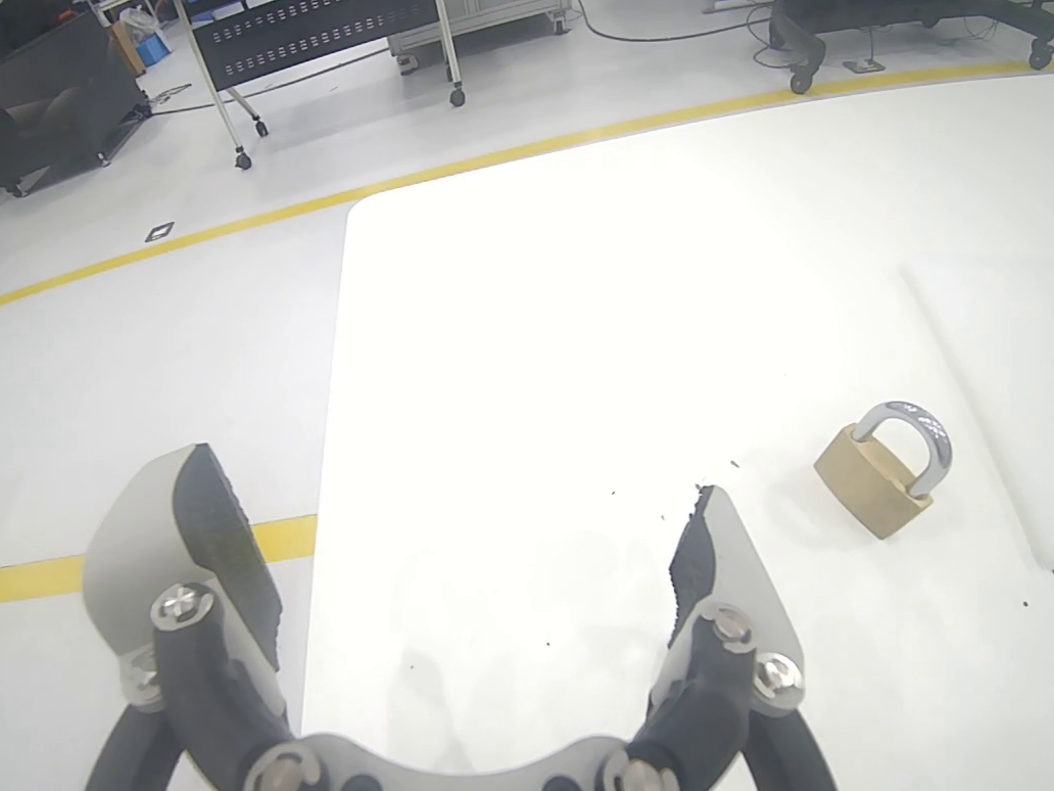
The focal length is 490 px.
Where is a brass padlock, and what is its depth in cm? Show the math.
Pixel: (870, 481)
Edge pixels: (853, 425), (931, 503)
Apparent size = sqrt((931 - 853)**2 + (503 - 425)**2) = 110 px
Actual size ~ 4.7 cm
Distance from the camera = focal length * actual size / apparent size = 490 * 4.7 / 110 = 20.9 cm
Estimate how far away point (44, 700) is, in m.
0.96
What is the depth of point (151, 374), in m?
1.54
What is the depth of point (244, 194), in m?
2.17
